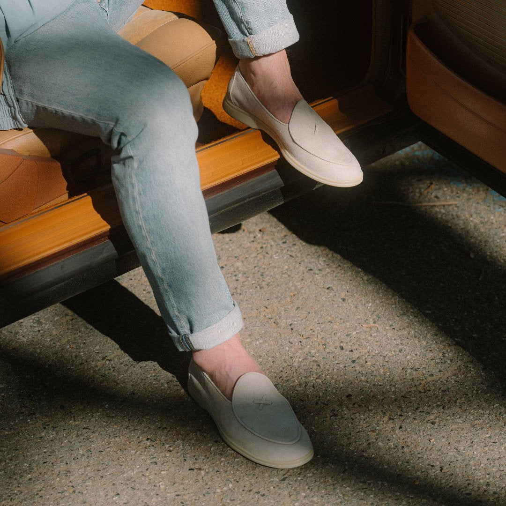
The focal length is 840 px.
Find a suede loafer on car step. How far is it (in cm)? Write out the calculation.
Location: (296, 137)
Endpoints: (228, 88), (360, 181)
Size in pixels = √((360 - 228)² + (181 - 88)²) = 161 px
True size ≈ 27.4 cm
Distance from the camera = focal length × true size / size in pixels = 840 × 27.4 / 161 = 143.0 cm
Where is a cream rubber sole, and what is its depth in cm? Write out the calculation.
Location: (281, 145)
Endpoints: (222, 103), (349, 187)
Size in pixels = √((349 - 222)² + (187 - 103)²) = 152 px
True size ≈ 26.6 cm
Distance from the camera = focal length × true size / size in pixels = 840 × 26.6 / 152 = 147.0 cm
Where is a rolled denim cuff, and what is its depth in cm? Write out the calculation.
Location: (266, 40)
Endpoints: (234, 52), (296, 30)
Size in pixels = √((296 - 234)² + (52 - 30)²) = 66 px
True size ≈ 11.0 cm
Distance from the camera = focal length × true size / size in pixels = 840 × 11.0 / 66 = 140.0 cm
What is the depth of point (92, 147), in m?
1.408
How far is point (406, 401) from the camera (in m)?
1.360
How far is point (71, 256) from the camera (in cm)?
133.0
